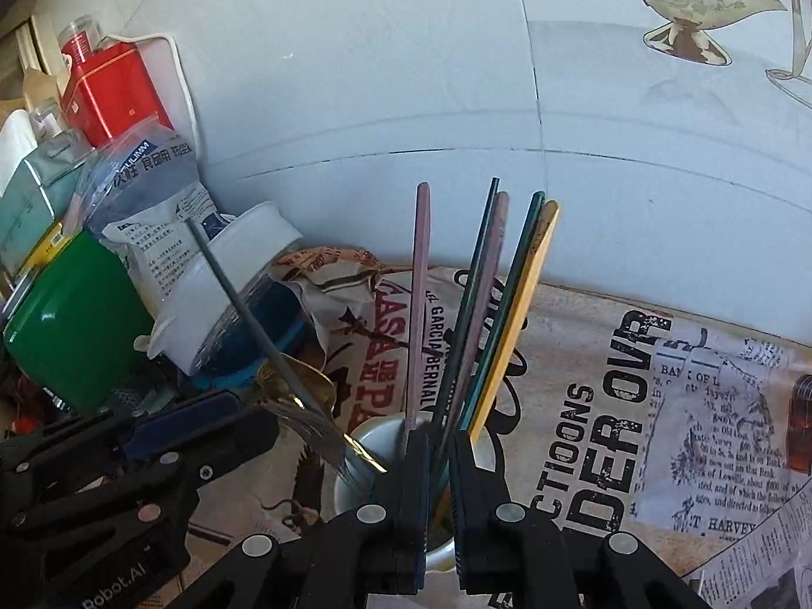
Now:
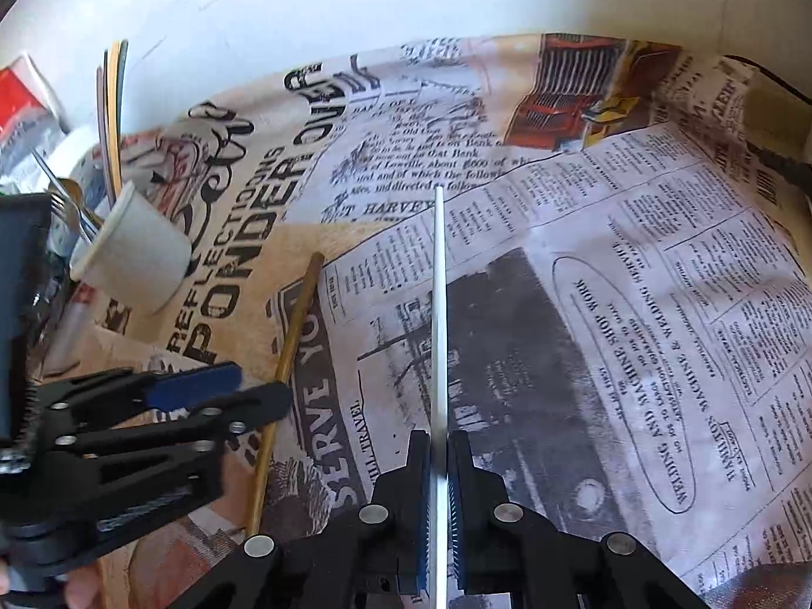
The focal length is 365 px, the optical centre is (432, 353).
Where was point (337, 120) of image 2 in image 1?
[649, 377]
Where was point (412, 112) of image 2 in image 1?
[721, 400]
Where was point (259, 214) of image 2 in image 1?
[597, 493]
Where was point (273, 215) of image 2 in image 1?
[618, 503]
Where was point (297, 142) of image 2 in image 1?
[608, 391]
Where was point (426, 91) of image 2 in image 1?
[725, 371]
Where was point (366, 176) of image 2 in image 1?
[705, 483]
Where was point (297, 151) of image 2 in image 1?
[616, 409]
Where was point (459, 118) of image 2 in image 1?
[757, 423]
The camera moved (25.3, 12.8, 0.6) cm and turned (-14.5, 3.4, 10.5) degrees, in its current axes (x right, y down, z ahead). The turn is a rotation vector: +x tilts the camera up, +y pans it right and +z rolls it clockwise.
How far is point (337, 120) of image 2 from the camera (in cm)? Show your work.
Match in image 1: (649, 377)
Lens distortion: too large to triangulate
Depth ≈ 27.3 cm
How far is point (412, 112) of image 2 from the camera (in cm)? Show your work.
Match in image 1: (721, 400)
Lens distortion: too large to triangulate
Depth ≈ 24.8 cm
